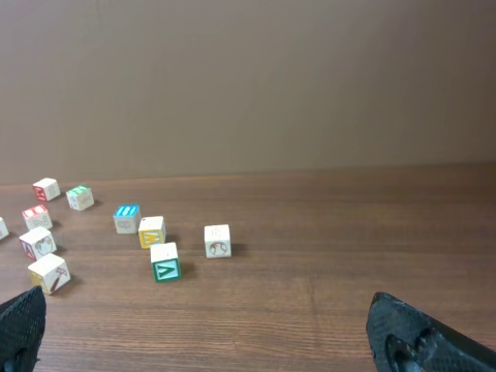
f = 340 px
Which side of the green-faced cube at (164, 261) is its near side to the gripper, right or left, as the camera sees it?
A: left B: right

B

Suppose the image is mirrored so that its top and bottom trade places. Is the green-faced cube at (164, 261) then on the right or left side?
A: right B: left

B

